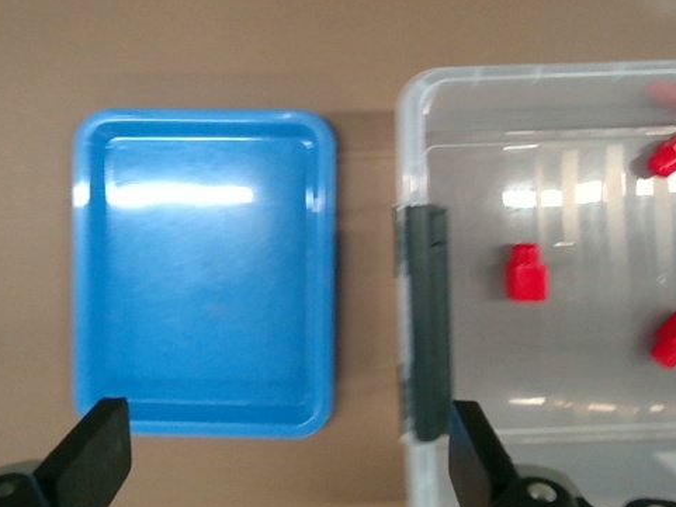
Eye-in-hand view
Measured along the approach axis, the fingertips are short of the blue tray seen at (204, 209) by 16.4 inches.
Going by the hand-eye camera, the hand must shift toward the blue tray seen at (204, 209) up.
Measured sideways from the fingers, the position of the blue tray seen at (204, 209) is 4.6 inches to the left.
